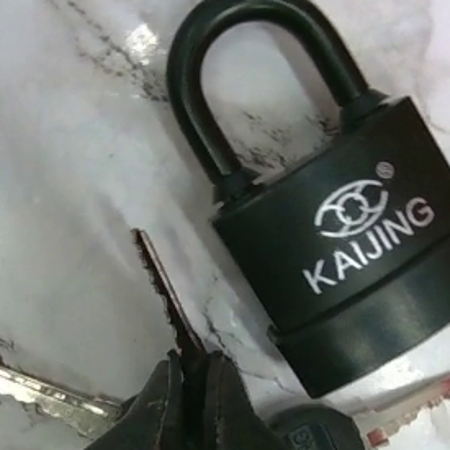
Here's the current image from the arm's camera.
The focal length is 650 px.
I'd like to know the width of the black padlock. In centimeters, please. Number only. 5.0
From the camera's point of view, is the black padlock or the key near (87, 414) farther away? key
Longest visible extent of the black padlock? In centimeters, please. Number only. 8.7
